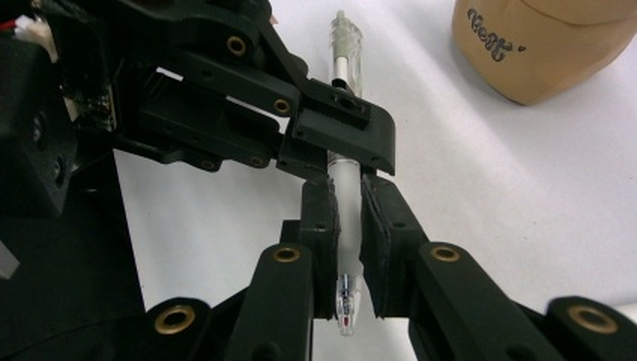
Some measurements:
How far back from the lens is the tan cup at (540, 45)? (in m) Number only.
0.143

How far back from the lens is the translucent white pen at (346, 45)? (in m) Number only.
0.131

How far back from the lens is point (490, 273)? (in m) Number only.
0.156

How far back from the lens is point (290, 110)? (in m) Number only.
0.104

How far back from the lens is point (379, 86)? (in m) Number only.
0.203

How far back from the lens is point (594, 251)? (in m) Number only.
0.151

